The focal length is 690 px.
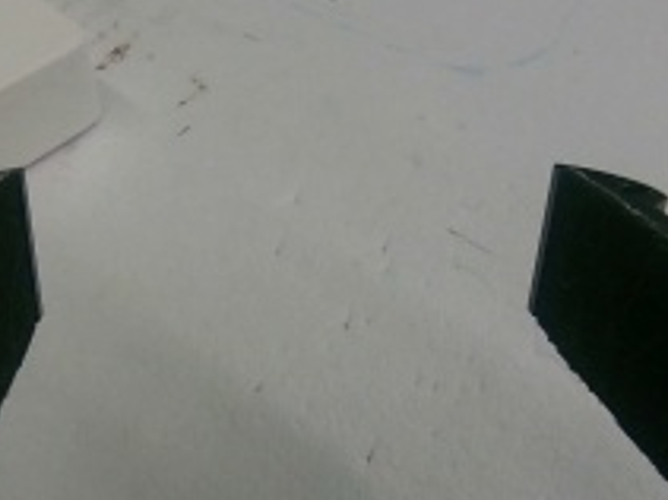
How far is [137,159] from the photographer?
19.7 cm

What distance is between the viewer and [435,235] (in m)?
0.192

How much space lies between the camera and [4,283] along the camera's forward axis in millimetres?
95

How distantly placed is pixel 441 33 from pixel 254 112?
0.249 feet

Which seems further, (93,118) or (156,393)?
(93,118)

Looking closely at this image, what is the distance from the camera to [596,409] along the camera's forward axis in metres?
0.164

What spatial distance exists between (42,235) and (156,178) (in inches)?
1.43

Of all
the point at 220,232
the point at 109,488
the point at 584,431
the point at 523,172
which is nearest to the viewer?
the point at 109,488

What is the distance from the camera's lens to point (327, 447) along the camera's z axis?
150 mm

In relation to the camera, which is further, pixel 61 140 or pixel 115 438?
pixel 61 140

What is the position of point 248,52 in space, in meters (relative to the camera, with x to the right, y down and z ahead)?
(-0.030, -0.067, 0.232)

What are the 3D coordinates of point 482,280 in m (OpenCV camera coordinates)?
(0.037, 0.008, 0.184)

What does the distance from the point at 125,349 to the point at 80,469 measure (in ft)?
0.100

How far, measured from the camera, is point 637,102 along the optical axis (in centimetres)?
22.8

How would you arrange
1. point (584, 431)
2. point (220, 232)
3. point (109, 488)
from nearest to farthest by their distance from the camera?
point (109, 488), point (584, 431), point (220, 232)

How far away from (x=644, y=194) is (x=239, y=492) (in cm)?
9.3

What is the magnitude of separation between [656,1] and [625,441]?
173 millimetres

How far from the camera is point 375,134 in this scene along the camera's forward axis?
214mm

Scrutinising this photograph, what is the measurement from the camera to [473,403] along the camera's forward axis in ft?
0.529

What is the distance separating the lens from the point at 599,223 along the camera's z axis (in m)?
0.101

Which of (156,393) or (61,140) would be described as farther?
(61,140)

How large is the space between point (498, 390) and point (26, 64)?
5.66 inches

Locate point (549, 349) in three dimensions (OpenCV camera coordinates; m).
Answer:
(0.050, 0.024, 0.173)
